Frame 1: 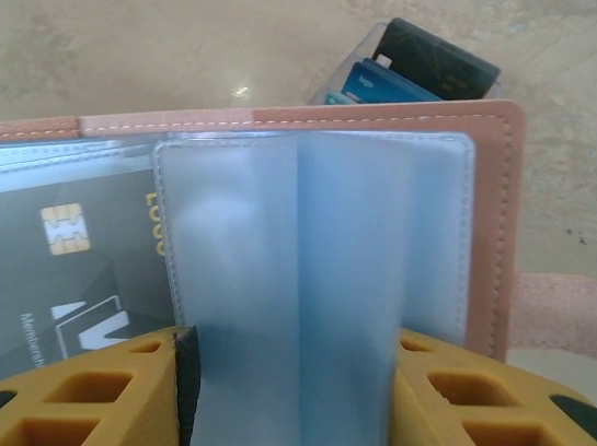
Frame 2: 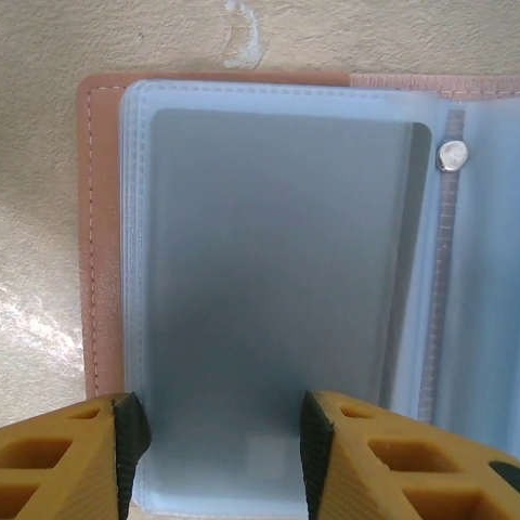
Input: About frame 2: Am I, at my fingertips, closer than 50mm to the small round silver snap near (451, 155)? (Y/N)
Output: N.
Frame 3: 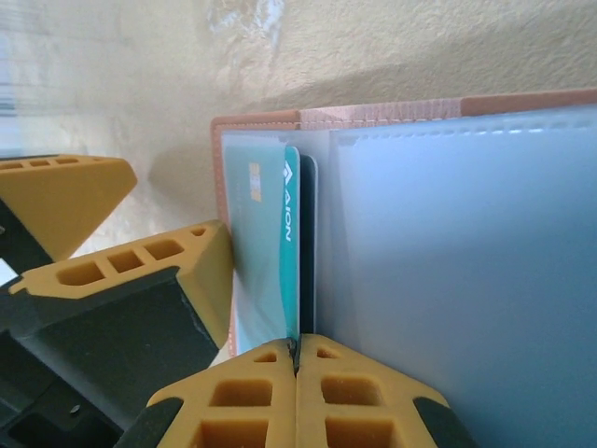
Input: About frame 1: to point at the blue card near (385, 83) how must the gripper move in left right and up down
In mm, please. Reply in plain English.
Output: Move 73mm to the right and 2mm up.
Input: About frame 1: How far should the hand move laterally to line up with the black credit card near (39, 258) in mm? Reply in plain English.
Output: Estimate: 54mm to the left.
